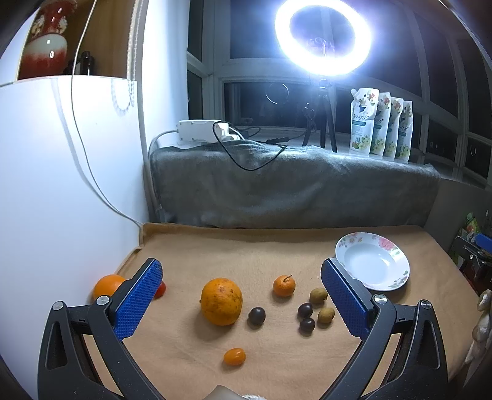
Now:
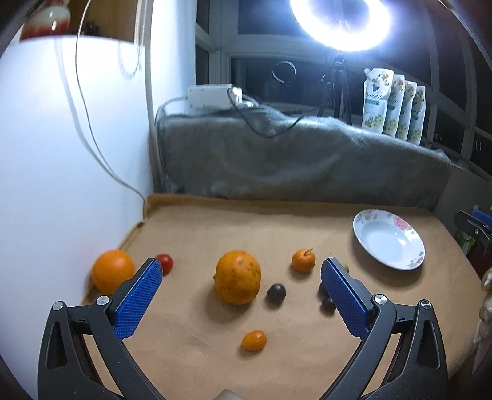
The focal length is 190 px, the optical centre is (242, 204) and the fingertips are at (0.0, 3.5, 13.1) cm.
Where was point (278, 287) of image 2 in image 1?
[258, 310]
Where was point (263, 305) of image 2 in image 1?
[245, 326]
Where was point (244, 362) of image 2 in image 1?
[225, 374]
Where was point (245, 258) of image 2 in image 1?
[226, 286]
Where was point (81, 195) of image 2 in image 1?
[82, 224]
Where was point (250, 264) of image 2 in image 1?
[230, 291]
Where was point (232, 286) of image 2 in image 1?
[214, 309]
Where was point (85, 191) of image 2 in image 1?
[85, 221]
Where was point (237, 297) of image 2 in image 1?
[219, 319]
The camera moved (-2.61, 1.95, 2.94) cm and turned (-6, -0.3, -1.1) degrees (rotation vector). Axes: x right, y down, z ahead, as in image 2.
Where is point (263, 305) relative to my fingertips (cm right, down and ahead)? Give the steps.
Same point in image 1: (245, 326)
Lens distortion: too large to triangulate
Depth by eye: about 22.7 cm
Right of the camera: about 2.9 cm
Down from the camera: about 13.4 cm
From the fingertips = (right, down, depth) - fingertips = (2.9, 13.4, 22.7) - (0.0, 3.5, 13.1) = (2.9, 9.9, 9.6) cm
Is that point where the fingertips would close? no
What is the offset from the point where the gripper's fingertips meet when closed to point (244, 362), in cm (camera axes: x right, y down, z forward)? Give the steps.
Same point in image 1: (225, 374)
Lens distortion: too large to triangulate
Depth by eye: about 15.8 cm
Right of the camera: about 0.2 cm
Down from the camera: about 17.6 cm
From the fingertips = (right, down, depth) - fingertips = (0.2, 17.6, 15.8) - (0.0, 3.5, 13.1) = (0.2, 14.1, 2.7) cm
Is that point where the fingertips would close? no
